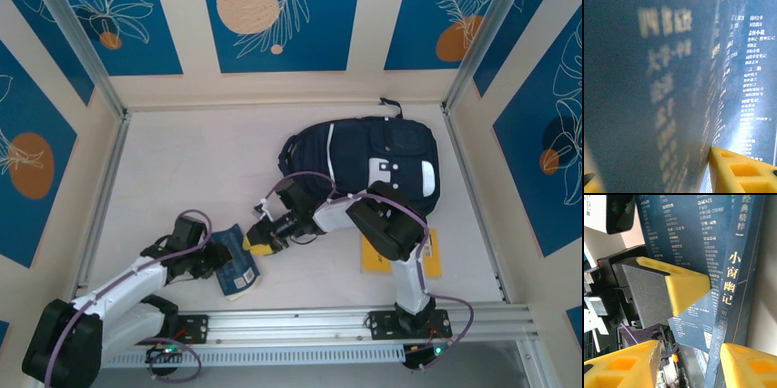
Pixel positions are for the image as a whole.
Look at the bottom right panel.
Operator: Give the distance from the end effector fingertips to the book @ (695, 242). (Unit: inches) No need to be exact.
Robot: My estimate: 3 inches.
